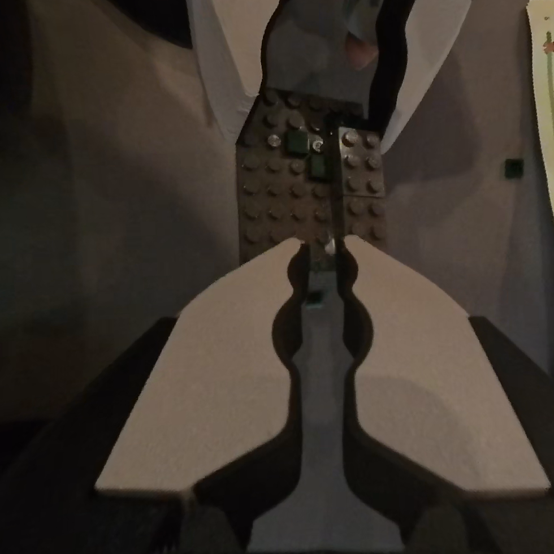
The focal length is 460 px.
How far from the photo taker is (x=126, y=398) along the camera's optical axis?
8.0cm

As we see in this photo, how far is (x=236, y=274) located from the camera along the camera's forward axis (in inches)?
4.36

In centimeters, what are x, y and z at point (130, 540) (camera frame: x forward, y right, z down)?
(6.0, -1.8, 3.3)

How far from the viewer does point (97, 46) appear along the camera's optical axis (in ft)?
0.72

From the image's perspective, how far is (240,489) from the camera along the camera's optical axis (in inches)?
2.70

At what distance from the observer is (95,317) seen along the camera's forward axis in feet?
0.71

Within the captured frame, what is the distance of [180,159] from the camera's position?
0.22 m

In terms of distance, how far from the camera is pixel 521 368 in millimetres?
79

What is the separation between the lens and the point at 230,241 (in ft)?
0.70

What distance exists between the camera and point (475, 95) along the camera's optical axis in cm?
21.0
